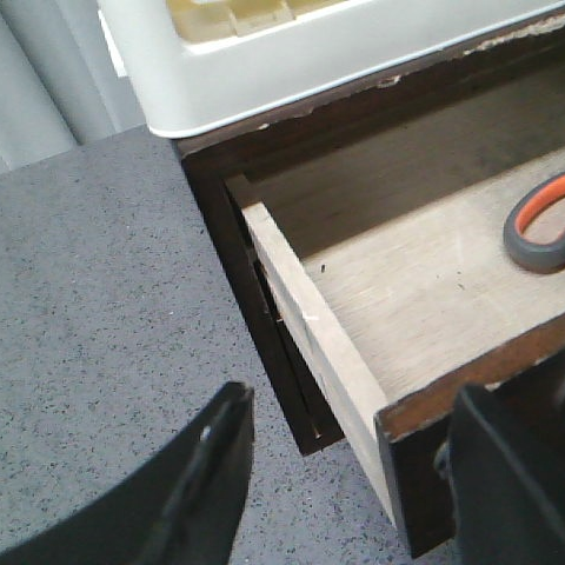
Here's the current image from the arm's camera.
1. Do you know how far the fingertips are from the drawer located at (372, 214)?
185 mm.
